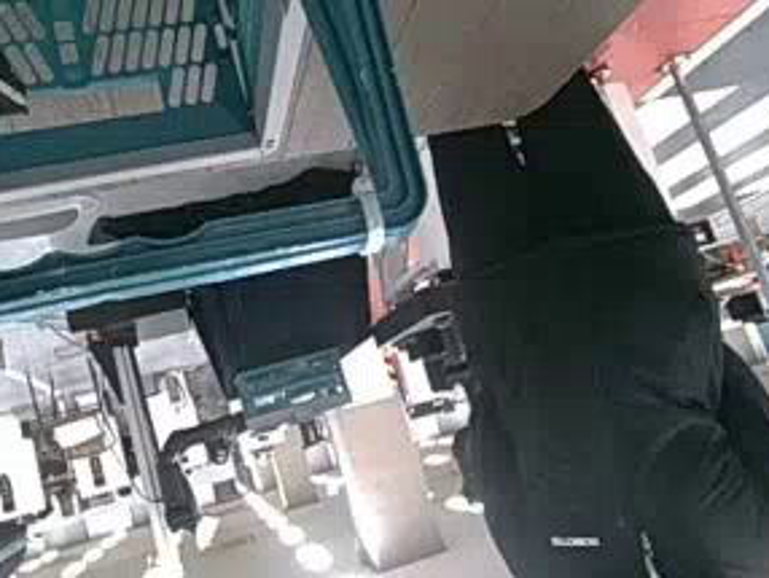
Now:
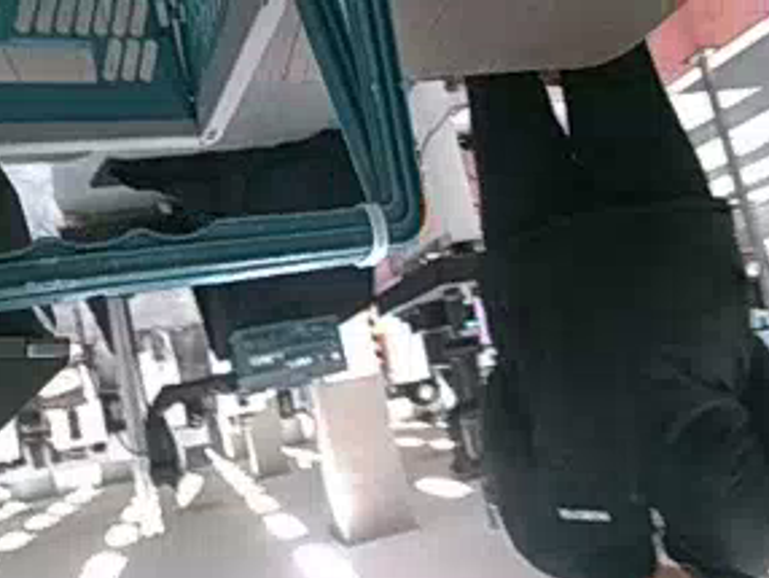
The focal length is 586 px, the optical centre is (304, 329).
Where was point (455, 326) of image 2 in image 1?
[452, 351]
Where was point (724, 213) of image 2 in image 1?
[686, 236]
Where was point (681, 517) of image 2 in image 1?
[669, 539]
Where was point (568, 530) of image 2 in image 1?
[561, 558]
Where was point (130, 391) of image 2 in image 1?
[140, 437]
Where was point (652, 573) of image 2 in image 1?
out of view
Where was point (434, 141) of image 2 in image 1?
hidden
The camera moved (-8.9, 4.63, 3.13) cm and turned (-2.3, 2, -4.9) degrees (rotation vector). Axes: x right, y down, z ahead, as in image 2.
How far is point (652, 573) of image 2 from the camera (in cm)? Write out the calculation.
Same point in image 1: out of view, so can't triangulate
Depth ~ 97.5 cm
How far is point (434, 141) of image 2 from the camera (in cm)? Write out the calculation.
Same point in image 1: hidden, so can't triangulate
Depth ~ 195.1 cm
